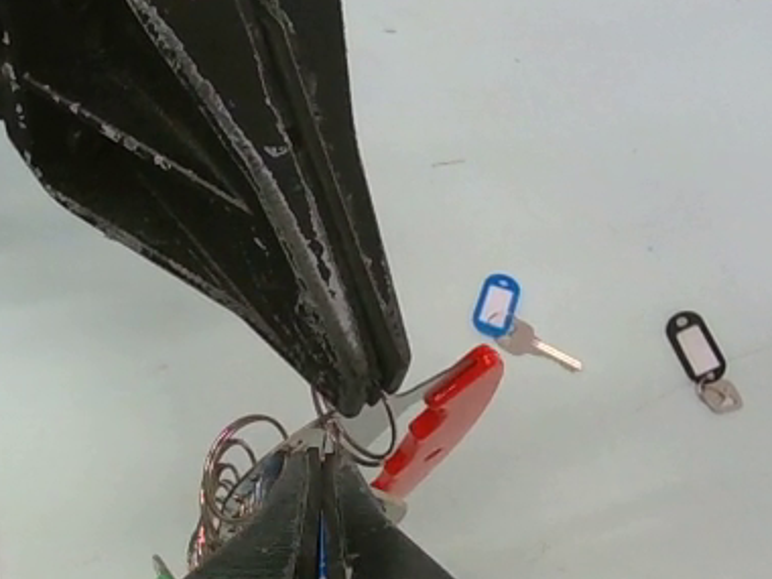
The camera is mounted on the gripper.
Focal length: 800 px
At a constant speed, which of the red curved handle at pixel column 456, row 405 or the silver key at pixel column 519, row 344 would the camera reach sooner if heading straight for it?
the red curved handle
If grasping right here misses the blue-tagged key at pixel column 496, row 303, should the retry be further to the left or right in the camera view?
right
